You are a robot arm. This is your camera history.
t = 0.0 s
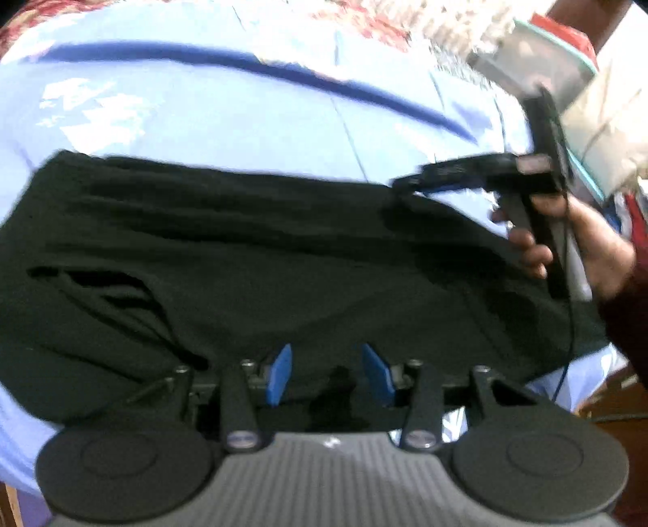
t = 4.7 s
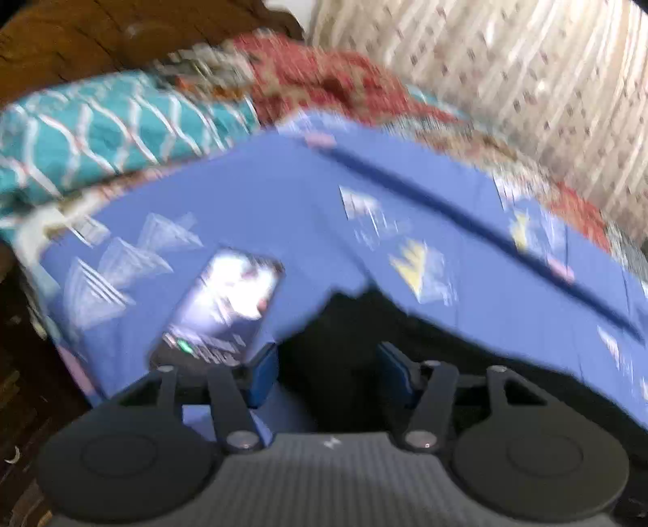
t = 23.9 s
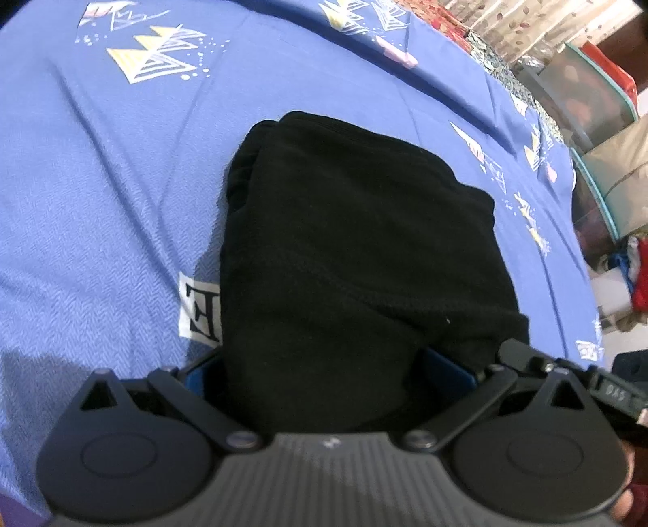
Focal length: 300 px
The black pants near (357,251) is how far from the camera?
14.0 cm

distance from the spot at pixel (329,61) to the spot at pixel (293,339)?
37.2 cm

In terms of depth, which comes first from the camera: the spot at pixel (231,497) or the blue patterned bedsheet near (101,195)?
The spot at pixel (231,497)

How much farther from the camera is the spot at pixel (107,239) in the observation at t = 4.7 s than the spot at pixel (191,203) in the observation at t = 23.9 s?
10.6 cm

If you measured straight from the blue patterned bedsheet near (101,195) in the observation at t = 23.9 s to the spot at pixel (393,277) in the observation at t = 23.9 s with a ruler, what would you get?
15.6 cm

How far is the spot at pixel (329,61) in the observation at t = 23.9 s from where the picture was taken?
32.2 cm

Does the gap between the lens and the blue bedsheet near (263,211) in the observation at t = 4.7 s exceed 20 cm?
Yes

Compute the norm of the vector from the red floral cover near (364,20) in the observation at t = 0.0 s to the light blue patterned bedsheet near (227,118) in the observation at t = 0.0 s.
62.4 cm

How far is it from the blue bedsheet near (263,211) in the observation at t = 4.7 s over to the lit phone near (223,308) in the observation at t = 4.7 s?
17.5 cm

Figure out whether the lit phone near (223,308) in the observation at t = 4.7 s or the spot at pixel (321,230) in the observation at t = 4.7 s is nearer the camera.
The lit phone near (223,308) in the observation at t = 4.7 s

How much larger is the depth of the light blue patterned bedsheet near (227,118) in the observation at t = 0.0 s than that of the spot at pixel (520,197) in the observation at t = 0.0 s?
10.0 cm

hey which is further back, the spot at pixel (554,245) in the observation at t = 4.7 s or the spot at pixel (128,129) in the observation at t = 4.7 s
The spot at pixel (554,245) in the observation at t = 4.7 s

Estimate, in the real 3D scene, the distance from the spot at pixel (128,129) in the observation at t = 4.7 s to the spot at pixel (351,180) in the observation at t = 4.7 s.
40.4 cm

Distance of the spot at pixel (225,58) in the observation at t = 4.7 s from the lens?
52.2 cm

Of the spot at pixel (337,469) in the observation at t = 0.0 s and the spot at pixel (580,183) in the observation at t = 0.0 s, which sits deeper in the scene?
The spot at pixel (580,183) in the observation at t = 0.0 s

